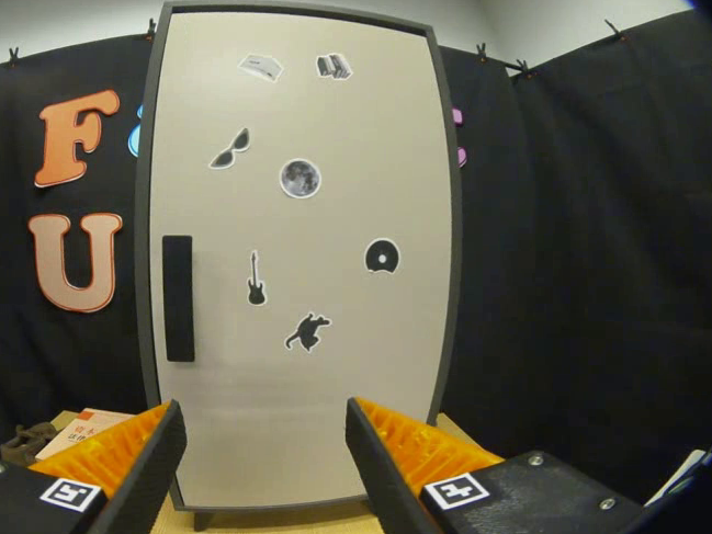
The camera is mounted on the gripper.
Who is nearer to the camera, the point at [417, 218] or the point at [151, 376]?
The closer one is the point at [151, 376].

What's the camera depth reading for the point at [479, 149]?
That's 1028 mm.

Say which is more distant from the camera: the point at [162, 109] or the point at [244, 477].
The more distant is the point at [244, 477].

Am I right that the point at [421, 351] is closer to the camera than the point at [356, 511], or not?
Yes.

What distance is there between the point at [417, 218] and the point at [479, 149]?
Roughly 784 mm.

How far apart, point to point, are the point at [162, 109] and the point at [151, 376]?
Best guess: 329 mm.

